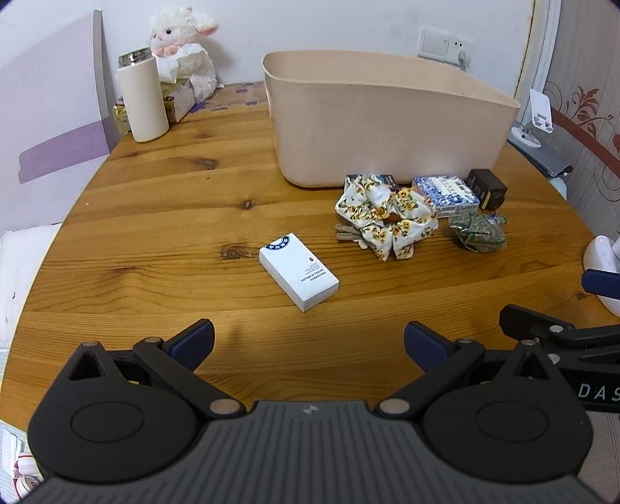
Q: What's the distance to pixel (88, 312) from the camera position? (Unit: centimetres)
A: Approximately 18.9 cm.
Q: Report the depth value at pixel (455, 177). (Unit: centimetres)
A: 28.9 cm or so.
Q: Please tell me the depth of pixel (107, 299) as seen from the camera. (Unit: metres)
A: About 0.200 m.
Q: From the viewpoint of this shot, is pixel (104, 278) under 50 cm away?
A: yes
